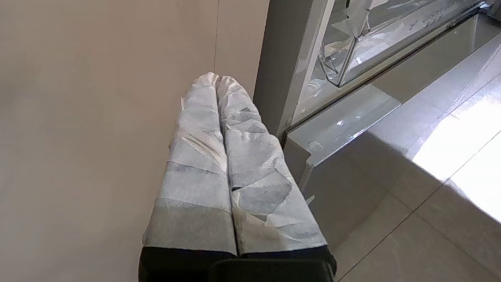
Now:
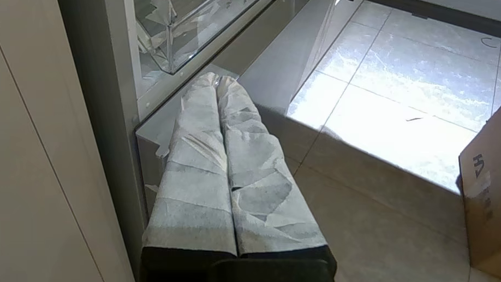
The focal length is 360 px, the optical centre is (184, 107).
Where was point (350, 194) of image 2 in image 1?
[469, 264]
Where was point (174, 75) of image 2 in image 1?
[339, 88]
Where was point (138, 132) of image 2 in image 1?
[290, 136]
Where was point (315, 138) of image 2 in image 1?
[435, 189]
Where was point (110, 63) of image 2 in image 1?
[290, 63]
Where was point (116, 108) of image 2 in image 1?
[276, 107]
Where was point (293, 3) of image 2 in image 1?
[473, 36]
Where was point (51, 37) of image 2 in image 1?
[255, 27]
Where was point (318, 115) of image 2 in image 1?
[444, 164]
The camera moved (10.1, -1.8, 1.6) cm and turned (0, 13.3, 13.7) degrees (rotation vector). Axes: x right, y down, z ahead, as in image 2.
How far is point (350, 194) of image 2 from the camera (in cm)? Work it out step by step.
In image 1: (469, 264)
Lens distortion: small
Corrected for the turn = (469, 264) rotated by (0, -13.3, -13.7) degrees = (376, 189)
Shift in x = 376 - 350 = 26 px
Pixels from centre = 376 - 184 = 192 px
Depth = (focal length × move right - pixels from centre × move ahead) / shift = (360 × 10.1 - 192 × 1.6) / 26 = (3636 - 307.2) / 26 = 3328.8 / 26 = 128.0 cm
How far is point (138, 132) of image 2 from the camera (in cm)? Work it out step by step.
In image 1: (290, 136)
Lens distortion: small
Corrected for the turn = (290, 136) rotated by (0, -13.3, -13.7) degrees = (208, 120)
Shift in x = 208 - 138 = 70 px
Pixels from centre = 208 - 184 = 24 px
Depth = (focal length × move right - pixels from centre × move ahead) / shift = (360 × 10.1 - 24 × 1.6) / 70 = (3636 - 38.4) / 70 = 3597.6 / 70 = 51.4 cm
